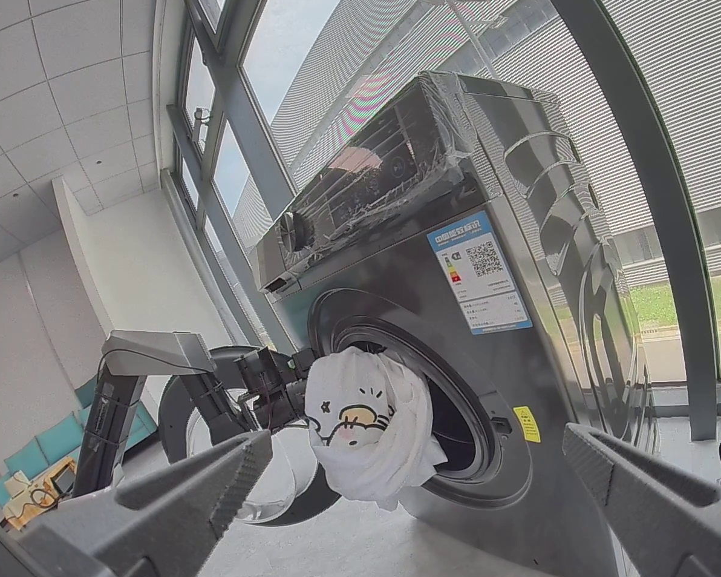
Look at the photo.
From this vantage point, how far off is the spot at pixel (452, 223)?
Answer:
0.26 m
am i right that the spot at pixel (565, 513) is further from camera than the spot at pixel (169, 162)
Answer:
no
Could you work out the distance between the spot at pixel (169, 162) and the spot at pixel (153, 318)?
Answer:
2.04 m
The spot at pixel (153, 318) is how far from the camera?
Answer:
3.79 m
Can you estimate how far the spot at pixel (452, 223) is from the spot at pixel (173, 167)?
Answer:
4.85 m
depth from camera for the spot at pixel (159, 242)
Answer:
3.99 m
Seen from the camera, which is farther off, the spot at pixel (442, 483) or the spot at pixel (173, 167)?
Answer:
the spot at pixel (173, 167)
